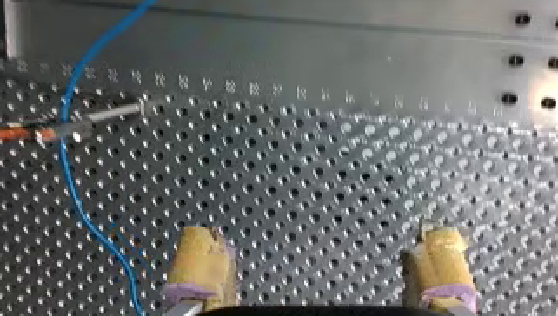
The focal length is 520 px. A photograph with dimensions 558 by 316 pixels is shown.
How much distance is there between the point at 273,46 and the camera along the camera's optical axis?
0.429 meters

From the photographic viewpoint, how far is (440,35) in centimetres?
40.7

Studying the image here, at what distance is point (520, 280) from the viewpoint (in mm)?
436

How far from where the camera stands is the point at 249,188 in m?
0.460

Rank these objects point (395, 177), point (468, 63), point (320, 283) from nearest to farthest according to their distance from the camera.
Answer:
point (468, 63)
point (395, 177)
point (320, 283)

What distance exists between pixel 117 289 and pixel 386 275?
24.8 centimetres

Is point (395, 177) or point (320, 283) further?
point (320, 283)

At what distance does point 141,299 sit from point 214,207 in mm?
116

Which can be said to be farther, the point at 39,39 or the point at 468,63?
the point at 39,39

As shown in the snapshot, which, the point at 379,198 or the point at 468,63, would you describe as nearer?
the point at 468,63

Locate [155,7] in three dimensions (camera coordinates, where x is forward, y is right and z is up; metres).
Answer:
(0.438, -0.100, 0.122)

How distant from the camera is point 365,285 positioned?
0.458m

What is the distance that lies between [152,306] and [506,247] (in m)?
0.323

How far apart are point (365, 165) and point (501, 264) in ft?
0.477

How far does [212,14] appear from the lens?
0.434 meters

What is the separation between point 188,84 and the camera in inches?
17.57

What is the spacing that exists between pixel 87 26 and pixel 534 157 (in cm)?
38.2

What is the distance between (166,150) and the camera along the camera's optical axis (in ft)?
1.511

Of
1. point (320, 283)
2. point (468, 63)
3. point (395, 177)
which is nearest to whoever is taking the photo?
point (468, 63)

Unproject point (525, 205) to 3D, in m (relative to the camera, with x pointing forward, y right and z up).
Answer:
(0.423, 0.205, -0.040)

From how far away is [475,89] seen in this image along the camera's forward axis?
0.411 m

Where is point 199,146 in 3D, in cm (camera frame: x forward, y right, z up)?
(45.6, -6.8, 1.0)

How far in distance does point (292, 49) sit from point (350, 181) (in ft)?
0.393
